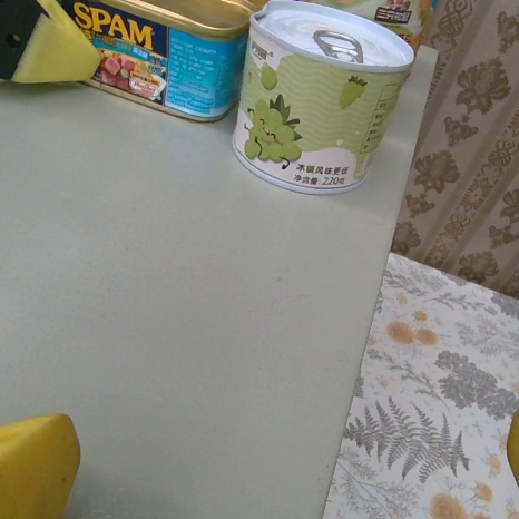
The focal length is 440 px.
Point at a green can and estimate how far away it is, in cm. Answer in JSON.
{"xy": [319, 100], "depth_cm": 17.7}
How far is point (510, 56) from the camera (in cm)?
53.4
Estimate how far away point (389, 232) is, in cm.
20.0
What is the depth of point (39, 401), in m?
0.113
